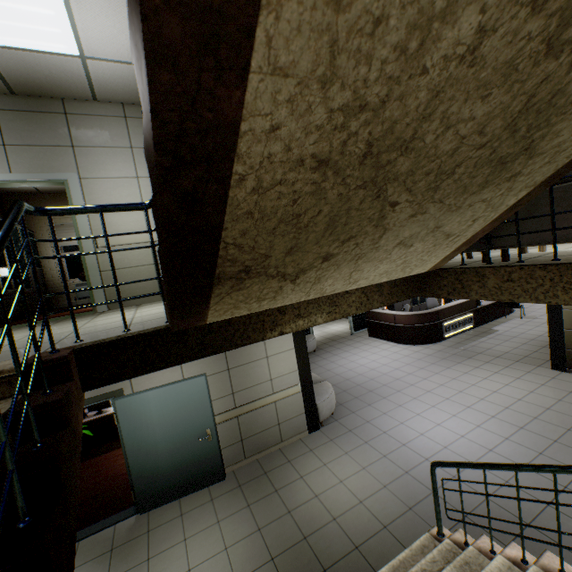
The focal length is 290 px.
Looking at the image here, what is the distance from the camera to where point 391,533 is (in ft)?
12.7

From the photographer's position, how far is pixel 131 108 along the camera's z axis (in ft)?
15.6

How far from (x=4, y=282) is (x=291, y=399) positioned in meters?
6.29

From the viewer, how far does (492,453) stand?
4938mm

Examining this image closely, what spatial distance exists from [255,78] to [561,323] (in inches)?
368

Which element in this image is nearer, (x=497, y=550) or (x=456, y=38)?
(x=456, y=38)

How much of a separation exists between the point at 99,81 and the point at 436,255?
5069mm

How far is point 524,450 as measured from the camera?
490 centimetres

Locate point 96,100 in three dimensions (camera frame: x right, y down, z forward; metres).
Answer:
(-2.99, -2.94, 4.53)

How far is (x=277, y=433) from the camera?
5.99 metres

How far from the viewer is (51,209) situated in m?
2.01

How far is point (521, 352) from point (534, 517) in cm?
620

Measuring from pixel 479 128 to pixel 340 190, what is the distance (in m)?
0.65

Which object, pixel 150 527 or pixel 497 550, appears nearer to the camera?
pixel 497 550

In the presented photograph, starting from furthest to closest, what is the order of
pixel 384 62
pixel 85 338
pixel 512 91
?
pixel 85 338, pixel 512 91, pixel 384 62

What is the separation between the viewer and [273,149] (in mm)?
926

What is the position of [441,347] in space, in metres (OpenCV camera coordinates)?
(5.42, 2.13, 9.94)

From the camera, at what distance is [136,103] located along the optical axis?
4734mm

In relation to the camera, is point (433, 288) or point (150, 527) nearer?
point (433, 288)

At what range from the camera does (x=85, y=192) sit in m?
4.50

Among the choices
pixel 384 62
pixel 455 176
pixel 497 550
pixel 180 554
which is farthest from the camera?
pixel 180 554

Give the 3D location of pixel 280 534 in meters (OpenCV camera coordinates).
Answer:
(-0.08, 3.56, 4.11)

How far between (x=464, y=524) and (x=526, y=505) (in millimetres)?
1535
